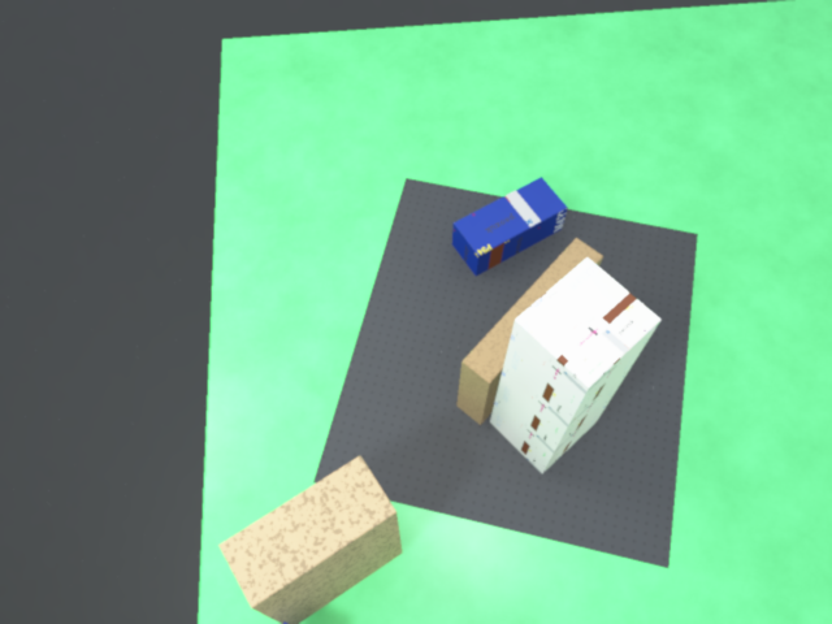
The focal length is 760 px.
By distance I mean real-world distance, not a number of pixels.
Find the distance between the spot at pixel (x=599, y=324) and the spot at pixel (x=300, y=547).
about 27.2 cm
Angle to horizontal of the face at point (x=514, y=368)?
about 90°
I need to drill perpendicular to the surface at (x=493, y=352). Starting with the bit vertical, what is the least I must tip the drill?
about 0°
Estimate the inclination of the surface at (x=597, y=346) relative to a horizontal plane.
about 0°
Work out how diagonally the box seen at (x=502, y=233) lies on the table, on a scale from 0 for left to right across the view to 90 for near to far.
about 32°
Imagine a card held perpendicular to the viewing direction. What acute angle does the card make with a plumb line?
about 63°
